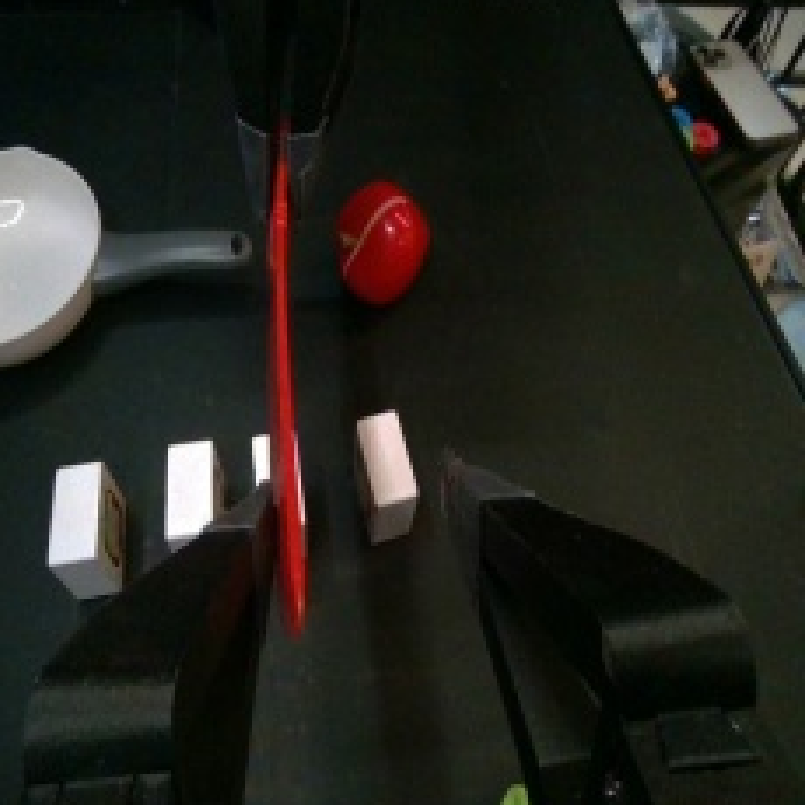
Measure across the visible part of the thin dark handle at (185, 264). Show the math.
True size: about 9.5 cm
Opposite edges: (96, 264), (243, 264)
Size in pixels = 243 - 96 = 147 px
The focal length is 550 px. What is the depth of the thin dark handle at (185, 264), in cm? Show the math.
Depth = focal length * true size / size in pixels = 550 * 9.5 / 147 = 35.5 cm
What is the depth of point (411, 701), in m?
0.273
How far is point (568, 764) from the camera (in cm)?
10.1
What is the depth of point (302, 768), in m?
0.259
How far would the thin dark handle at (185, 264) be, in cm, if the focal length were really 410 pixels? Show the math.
Depth = focal length * true size / size in pixels = 410 * 9.5 / 147 = 26.5 cm
